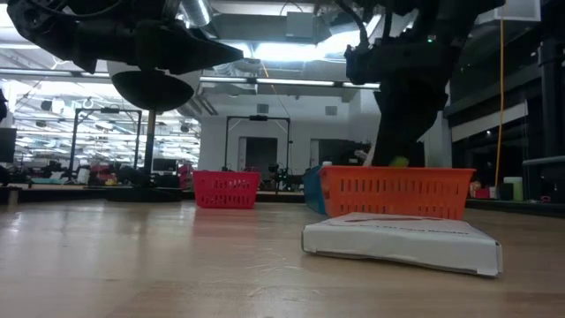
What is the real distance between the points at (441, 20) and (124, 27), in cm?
36.6
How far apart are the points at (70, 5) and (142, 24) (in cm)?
15.4
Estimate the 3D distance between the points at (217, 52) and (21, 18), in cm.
24.1
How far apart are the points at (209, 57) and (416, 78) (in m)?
0.247
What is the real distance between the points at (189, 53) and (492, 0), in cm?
34.0
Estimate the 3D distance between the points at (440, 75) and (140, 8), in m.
0.349
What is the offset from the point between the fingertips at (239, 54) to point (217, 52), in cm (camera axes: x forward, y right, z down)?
-2.9, -2.3, 0.8
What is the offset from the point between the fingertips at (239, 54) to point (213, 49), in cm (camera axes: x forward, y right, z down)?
-3.2, -2.8, 0.5
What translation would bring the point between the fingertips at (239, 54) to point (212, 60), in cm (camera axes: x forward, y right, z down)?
-2.7, -3.1, 1.8
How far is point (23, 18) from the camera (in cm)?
35.2
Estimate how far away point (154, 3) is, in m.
0.353
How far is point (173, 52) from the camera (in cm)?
34.0
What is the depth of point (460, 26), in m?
0.282
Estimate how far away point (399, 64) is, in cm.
23.6
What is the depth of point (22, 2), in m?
0.362
